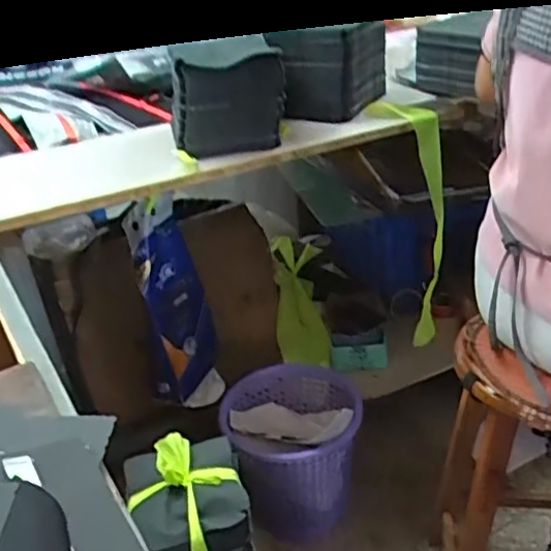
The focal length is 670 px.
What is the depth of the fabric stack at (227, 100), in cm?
126.0
